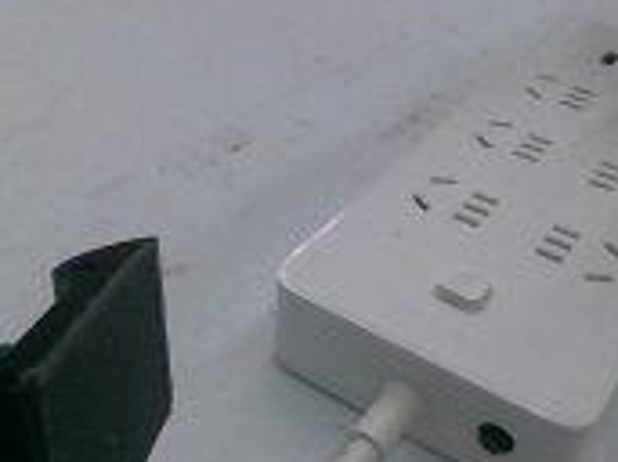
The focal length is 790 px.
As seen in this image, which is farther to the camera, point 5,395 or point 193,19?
point 193,19

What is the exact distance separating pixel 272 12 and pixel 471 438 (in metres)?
0.276

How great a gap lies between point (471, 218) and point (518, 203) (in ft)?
0.056

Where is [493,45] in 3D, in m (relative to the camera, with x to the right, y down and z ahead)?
(0.090, -0.090, 0.383)

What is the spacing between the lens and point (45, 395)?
73 millimetres

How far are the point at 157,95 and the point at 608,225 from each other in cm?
19.0

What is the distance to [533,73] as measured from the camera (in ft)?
0.963

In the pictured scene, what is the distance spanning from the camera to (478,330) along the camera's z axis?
7.32 inches

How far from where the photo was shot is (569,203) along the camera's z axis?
229mm

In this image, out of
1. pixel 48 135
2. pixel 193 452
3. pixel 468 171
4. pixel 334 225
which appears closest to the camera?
pixel 193 452

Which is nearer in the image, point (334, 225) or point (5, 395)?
point (5, 395)

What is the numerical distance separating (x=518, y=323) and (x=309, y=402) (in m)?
0.059

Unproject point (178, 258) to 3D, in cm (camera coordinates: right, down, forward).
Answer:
(-4.0, 0.9, 24.9)

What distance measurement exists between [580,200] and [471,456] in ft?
0.293

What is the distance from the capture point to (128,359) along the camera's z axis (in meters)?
0.095

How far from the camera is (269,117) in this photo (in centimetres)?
31.9

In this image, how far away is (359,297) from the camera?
19.3 cm

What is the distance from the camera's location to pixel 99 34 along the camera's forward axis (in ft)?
1.224

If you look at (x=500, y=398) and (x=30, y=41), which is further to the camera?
(x=30, y=41)

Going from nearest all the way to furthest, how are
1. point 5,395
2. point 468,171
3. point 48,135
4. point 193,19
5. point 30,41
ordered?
point 5,395 < point 468,171 < point 48,135 < point 30,41 < point 193,19

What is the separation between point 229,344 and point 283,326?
24 mm

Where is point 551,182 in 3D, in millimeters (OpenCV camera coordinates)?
(74, -15, 238)

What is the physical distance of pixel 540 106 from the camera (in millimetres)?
274
